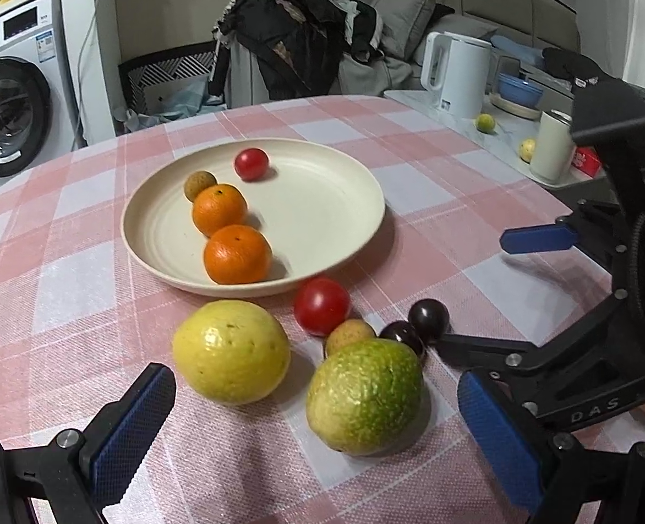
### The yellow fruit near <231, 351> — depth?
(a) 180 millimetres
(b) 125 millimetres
(b)

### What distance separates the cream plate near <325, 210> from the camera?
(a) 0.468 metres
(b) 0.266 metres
(b)

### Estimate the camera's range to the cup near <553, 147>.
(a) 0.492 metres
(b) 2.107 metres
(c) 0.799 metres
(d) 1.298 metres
(a)

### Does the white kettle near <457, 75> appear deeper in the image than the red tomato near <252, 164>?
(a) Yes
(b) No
(a)

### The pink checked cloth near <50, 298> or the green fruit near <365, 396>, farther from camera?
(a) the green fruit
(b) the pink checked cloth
(b)

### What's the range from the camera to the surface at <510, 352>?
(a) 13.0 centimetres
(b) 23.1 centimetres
(a)

